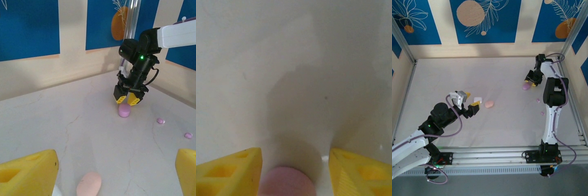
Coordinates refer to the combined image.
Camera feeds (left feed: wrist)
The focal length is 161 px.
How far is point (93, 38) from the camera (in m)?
0.732
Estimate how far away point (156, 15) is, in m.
0.751
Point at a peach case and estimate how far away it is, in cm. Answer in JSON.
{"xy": [89, 184], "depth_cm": 33.6}
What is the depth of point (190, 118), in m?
0.606
